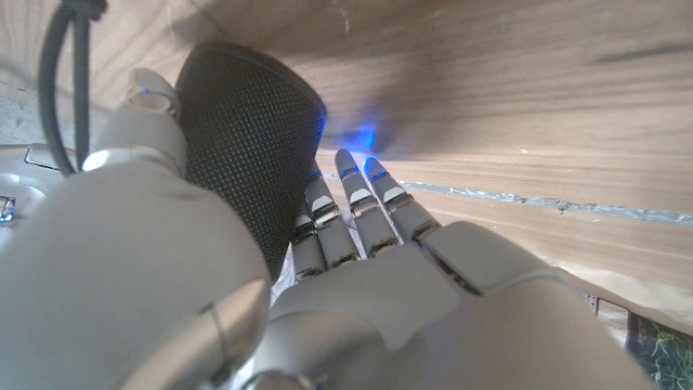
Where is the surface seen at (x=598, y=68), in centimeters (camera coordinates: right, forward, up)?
(7.3, 6.9, 3.4)

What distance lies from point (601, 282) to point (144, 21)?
1.701 feet

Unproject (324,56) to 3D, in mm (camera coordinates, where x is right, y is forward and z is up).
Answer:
(-7, 97, 53)

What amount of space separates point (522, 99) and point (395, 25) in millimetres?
53

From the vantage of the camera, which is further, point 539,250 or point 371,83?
point 539,250

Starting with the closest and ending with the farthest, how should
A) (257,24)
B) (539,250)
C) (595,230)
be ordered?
(257,24) → (595,230) → (539,250)

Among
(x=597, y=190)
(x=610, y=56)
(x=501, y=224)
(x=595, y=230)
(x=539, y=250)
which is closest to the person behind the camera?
(x=610, y=56)

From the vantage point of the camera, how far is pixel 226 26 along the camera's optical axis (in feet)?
0.317

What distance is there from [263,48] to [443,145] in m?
0.101

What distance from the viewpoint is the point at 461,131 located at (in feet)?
0.386

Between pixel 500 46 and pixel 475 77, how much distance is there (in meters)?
0.014

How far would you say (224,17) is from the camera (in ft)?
0.305

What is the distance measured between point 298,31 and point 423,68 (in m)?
0.047

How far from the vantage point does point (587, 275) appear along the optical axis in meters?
0.333

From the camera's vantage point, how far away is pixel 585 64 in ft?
0.225

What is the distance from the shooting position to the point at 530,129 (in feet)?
0.332

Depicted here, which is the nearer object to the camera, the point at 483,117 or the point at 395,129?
the point at 483,117

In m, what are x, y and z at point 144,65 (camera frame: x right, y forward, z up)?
(-0.123, 0.152, 0.078)

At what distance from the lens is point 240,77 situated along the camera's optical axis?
100 mm

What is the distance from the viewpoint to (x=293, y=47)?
97mm

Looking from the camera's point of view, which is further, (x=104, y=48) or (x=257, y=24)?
(x=104, y=48)

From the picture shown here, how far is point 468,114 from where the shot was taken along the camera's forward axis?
0.104m
